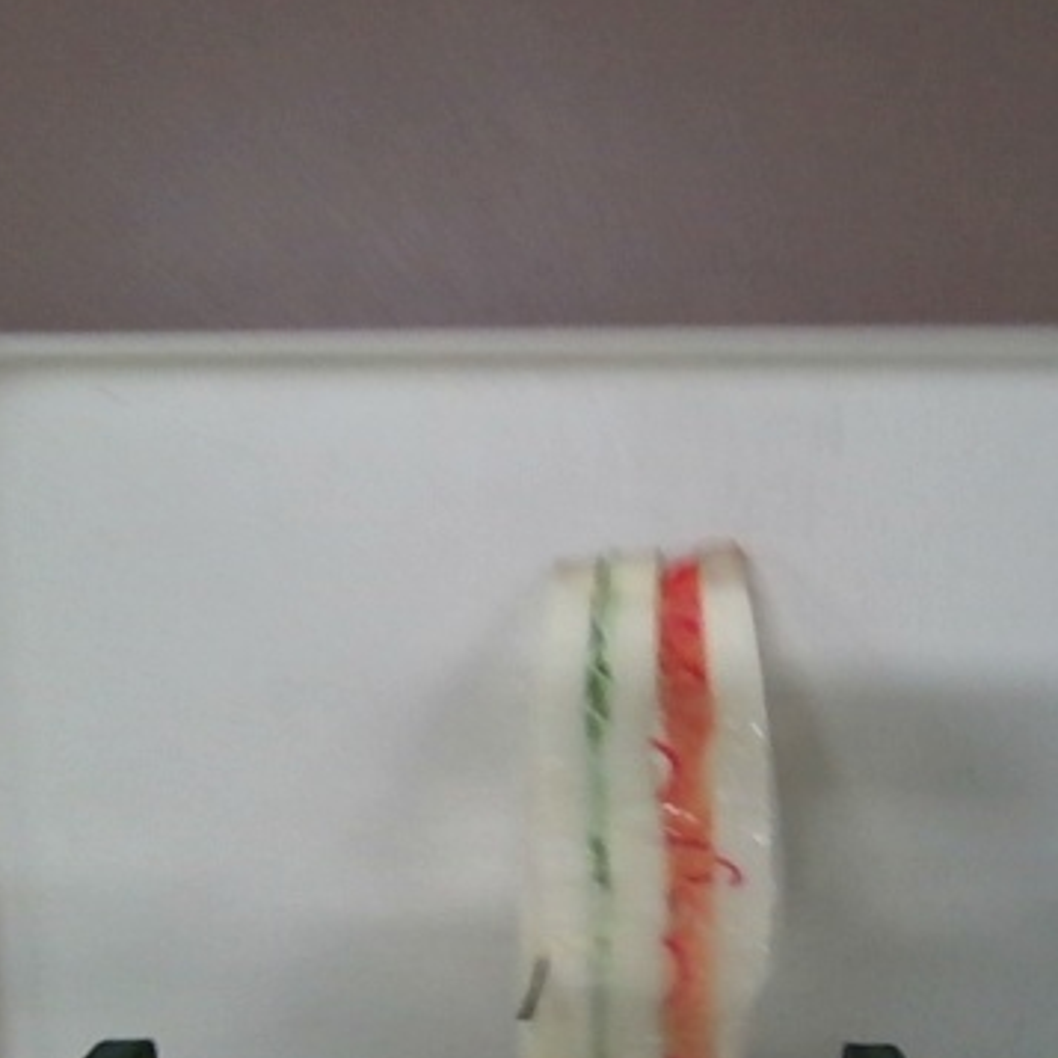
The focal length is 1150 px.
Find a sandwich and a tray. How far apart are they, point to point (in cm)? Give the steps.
Sandwich: pixel (647, 917), depth ≈ 23.0 cm
Tray: pixel (235, 555), depth ≈ 29.0 cm
Difference across the image ≈ 12.9 cm
Depth difference = 29.0 - 23.0 = 6.0 cm
Straight-line distance = sqrt(difference across the image^2 + depth difference^2) = sqrt(12.9^2 + 6.0^2) = 14.2 cm
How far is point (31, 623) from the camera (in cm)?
29.7
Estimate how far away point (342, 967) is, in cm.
31.1
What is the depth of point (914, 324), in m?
0.270
